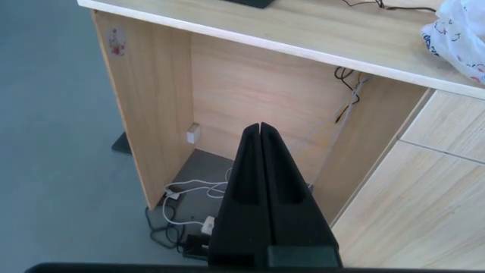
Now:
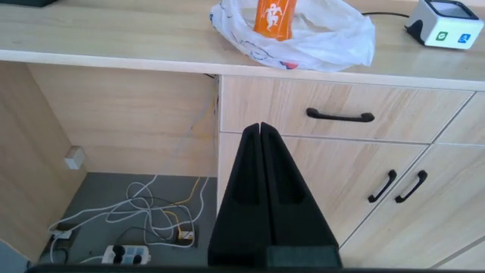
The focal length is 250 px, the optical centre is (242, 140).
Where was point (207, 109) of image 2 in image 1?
[327, 117]
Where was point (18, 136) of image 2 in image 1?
[171, 105]
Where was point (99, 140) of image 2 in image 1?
[217, 123]
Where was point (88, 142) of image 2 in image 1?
[207, 123]
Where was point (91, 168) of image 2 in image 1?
[198, 146]
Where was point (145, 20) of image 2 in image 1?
[348, 30]
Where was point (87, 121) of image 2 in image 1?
[215, 105]
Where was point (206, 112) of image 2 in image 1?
[325, 119]
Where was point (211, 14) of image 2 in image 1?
[428, 35]
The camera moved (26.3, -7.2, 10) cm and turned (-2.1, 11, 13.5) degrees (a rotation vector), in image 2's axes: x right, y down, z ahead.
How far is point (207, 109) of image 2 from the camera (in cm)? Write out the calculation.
In image 1: (327, 117)
Lens distortion: small
Without the rotation = (327, 117) rotated by (2.1, -11, -13.5) degrees = (269, 96)
Parallax in x = 269 - 207 = 62 px
Pixels from centre = 269 - 242 = 27 px
Depth = (focal length · move right - pixels from centre · move ahead) / parallax = (250 · 26.3 - 27 · 10) / 62 = (6575 - 270) / 62 = 6305 / 62 = 101.7 cm
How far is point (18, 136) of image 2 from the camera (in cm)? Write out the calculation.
In image 1: (171, 105)
Lens distortion: small
Without the rotation = (171, 105) rotated by (2.1, -11, -13.5) degrees = (107, 118)
Parallax in x = 107 - 18 = 89 px
Pixels from centre = 107 - 242 = -135 px
Depth = (focal length · move right - pixels from centre · move ahead) / parallax = (250 · 26.3 - (-135) · 10) / 89 = (6575 - (-1350)) / 89 = 7925 / 89 = 89.0 cm
